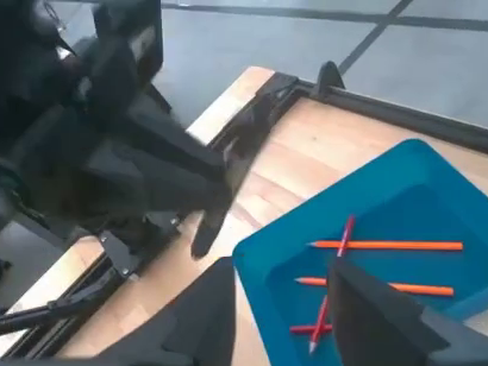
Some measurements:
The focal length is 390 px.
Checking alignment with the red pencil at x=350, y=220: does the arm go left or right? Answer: Right
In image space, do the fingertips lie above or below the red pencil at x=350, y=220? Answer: Below
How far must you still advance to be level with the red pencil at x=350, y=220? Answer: 35.3 cm
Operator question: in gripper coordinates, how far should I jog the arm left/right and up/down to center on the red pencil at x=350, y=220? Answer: Right 11.3 cm; down 12.2 cm
